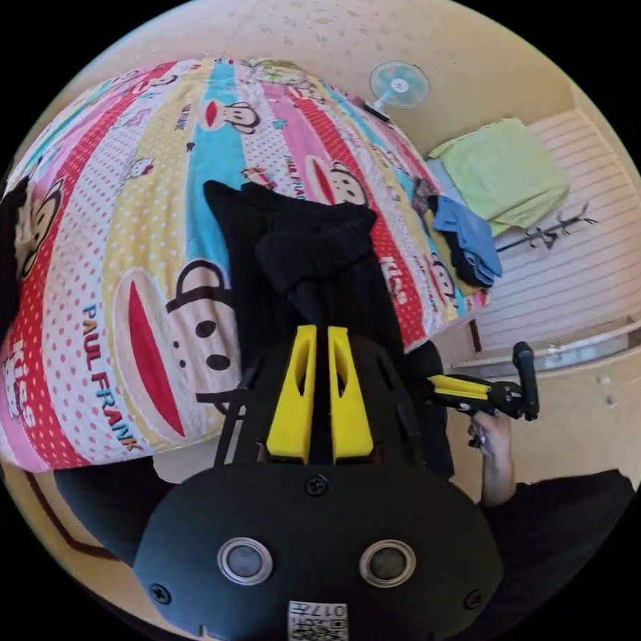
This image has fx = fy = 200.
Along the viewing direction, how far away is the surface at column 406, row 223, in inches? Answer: Close to 20.1 inches.
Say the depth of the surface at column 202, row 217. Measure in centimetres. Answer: The surface at column 202, row 217 sits about 22.2 centimetres away.
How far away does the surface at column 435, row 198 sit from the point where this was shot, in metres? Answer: Its depth is about 0.556 metres.
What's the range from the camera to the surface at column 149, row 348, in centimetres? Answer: I'd say 16.1 centimetres.
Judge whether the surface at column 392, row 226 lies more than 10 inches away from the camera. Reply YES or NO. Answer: YES
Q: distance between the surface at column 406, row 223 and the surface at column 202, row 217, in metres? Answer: approx 0.519 metres
